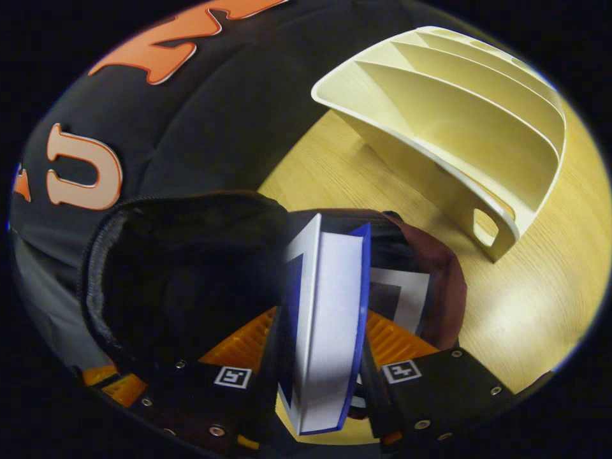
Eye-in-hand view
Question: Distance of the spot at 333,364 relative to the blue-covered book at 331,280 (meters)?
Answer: ~0.051 meters

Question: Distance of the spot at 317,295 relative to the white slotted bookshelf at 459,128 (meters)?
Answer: ~0.259 meters

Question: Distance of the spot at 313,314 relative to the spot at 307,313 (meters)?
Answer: ~0.004 meters

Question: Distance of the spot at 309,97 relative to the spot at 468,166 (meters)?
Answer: ~0.399 meters

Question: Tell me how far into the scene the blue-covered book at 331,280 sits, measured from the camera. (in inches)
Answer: ~3.8 inches

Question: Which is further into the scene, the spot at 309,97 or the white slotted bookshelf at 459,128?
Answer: the spot at 309,97

